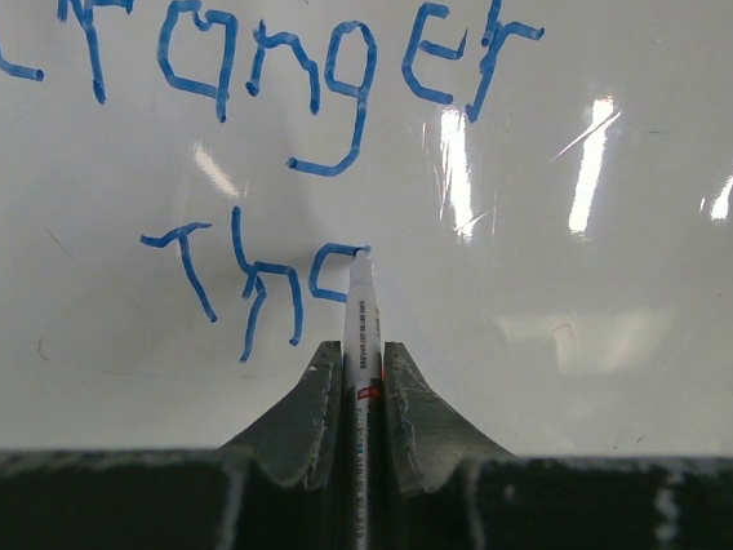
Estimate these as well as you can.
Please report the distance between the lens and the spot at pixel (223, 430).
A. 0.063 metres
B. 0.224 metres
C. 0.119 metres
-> B
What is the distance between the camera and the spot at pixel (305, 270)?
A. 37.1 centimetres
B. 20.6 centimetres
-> B
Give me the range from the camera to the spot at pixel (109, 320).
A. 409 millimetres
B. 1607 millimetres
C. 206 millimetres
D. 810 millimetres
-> C
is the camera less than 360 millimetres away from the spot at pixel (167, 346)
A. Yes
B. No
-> A
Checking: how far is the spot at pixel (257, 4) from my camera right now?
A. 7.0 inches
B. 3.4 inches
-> A
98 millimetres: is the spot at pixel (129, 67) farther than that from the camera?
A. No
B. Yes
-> B
